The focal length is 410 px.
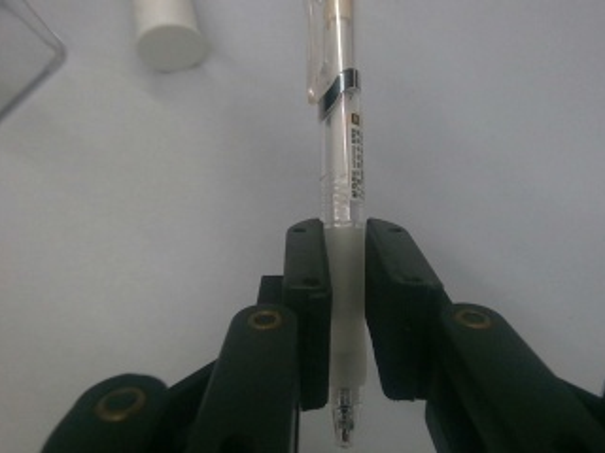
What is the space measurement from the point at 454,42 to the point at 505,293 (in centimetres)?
11.0

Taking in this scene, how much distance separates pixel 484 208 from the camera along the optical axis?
164 mm

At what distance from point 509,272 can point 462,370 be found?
0.371 feet

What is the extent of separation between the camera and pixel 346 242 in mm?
96

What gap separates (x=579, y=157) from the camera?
6.71 inches

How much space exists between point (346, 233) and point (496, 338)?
0.04 m

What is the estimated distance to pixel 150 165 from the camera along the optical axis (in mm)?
163

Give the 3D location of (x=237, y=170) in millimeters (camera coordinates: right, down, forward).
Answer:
(-26, -22, 164)

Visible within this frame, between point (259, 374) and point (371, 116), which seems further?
point (371, 116)

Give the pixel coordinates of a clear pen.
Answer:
(343, 187)

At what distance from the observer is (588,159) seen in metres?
0.17

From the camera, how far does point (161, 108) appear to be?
16.9 centimetres

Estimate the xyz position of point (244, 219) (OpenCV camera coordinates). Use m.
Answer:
(-0.022, -0.003, 0.159)

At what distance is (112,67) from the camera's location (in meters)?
0.17

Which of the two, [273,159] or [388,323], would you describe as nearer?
[388,323]

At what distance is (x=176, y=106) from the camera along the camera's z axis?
16.9 centimetres

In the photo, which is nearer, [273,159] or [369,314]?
[369,314]

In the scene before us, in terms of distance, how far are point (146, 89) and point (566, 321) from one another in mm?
190
